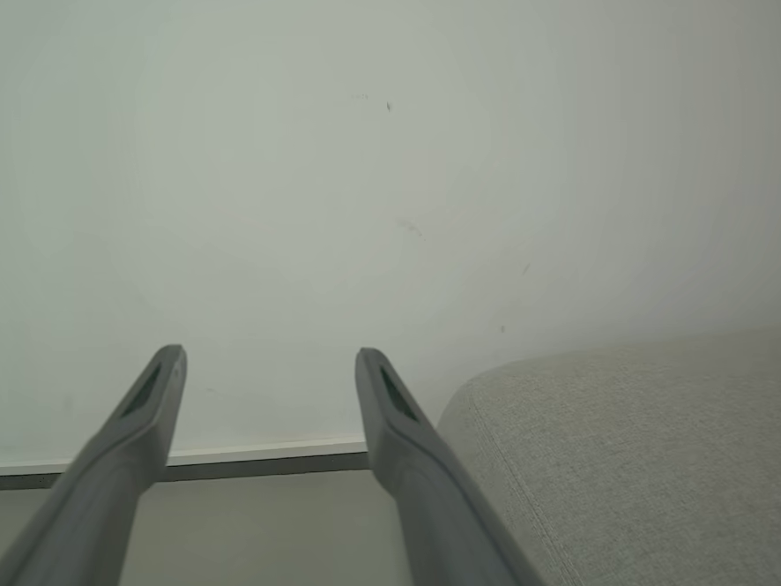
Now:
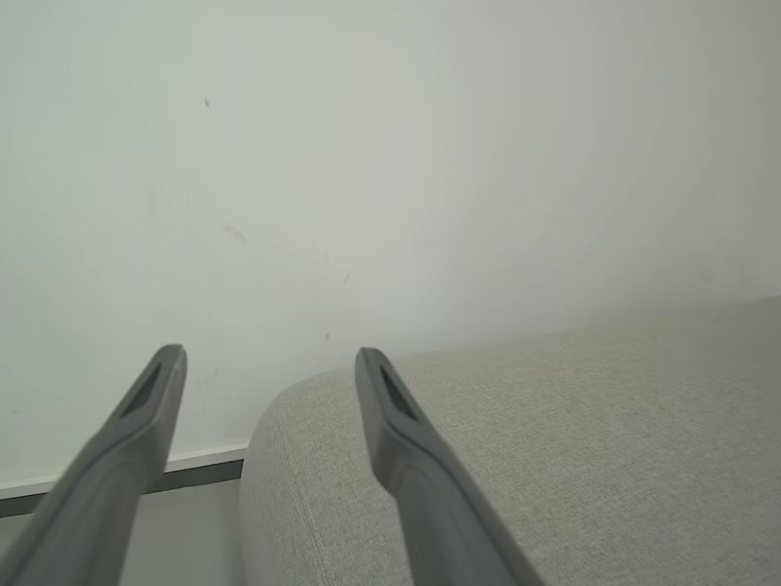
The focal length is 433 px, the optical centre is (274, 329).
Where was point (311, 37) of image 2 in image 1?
[491, 24]
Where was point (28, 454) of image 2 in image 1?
[224, 431]
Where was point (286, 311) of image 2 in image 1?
[463, 301]
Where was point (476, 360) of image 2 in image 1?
[703, 345]
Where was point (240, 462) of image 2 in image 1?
hidden
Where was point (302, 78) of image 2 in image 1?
[482, 66]
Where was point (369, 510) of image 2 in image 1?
[595, 488]
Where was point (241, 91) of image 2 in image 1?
[419, 89]
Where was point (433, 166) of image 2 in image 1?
[631, 137]
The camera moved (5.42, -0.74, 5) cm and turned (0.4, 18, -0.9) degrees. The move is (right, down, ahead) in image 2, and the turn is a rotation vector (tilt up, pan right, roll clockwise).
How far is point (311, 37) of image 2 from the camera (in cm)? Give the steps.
Same point in image 1: (491, 24)
Lens distortion: too large to triangulate
Depth ≈ 52.1 cm
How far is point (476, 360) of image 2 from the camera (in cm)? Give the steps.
Same point in image 1: (703, 345)
Lens distortion: too large to triangulate
Depth ≈ 41.1 cm
